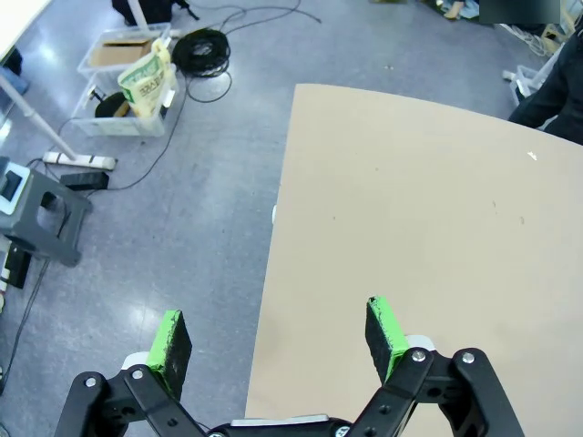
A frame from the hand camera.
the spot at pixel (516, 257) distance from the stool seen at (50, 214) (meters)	1.9
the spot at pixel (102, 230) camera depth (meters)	1.4
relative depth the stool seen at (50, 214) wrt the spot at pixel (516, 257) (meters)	1.0
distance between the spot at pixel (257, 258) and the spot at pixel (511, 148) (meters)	1.1
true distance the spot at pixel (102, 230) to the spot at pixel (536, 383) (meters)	1.7
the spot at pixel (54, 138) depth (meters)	1.3
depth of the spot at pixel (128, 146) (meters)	1.5
